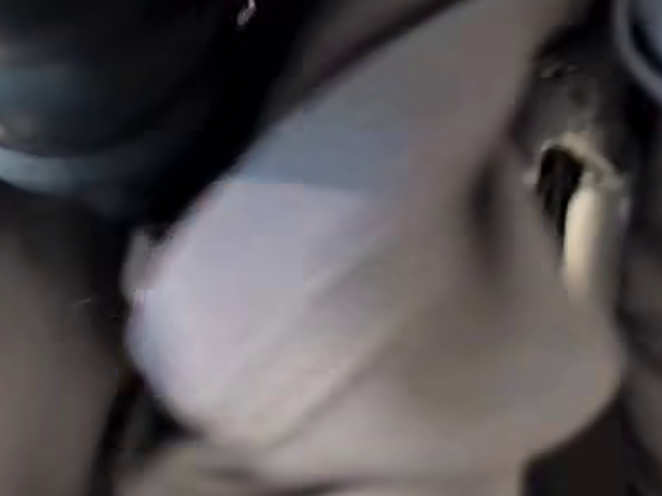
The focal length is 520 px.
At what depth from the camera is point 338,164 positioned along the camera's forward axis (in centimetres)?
6.3

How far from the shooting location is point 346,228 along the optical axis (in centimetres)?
6.7

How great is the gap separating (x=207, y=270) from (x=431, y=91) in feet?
0.120

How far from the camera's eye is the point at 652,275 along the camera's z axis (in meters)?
0.084

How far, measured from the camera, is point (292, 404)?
0.066m

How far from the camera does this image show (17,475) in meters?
0.076

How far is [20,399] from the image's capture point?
0.075m

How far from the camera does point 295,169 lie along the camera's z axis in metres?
0.063

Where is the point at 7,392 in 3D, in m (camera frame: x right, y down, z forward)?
(-0.048, 0.021, 0.074)

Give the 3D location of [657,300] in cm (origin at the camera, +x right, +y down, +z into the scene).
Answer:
(4.9, 0.8, 8.6)

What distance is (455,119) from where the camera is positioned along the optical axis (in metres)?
0.065

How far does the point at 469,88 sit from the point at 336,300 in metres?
0.032

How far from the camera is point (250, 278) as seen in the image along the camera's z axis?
7.1 cm

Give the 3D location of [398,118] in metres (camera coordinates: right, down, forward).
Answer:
(0.008, -0.016, 0.063)
